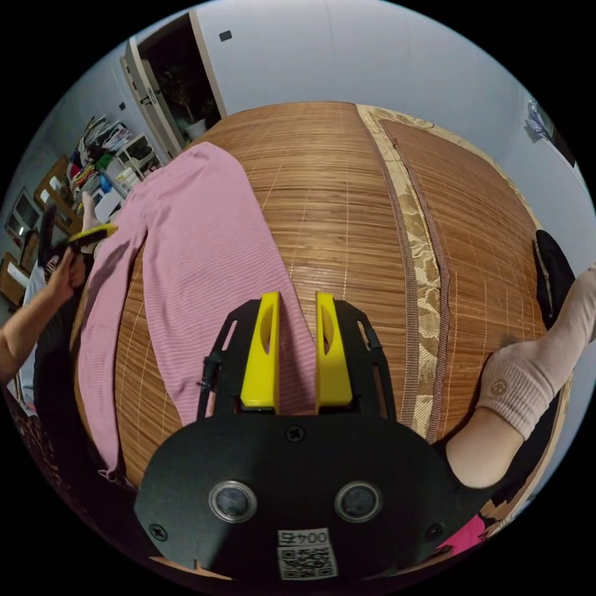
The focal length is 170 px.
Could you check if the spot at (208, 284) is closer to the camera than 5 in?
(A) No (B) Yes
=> A
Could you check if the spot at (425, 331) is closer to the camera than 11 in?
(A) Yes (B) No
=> A
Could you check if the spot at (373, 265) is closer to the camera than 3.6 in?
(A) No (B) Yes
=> A
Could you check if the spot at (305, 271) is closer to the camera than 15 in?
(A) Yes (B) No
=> A
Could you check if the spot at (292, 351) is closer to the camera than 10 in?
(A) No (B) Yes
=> B
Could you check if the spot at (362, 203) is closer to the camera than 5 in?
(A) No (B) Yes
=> A
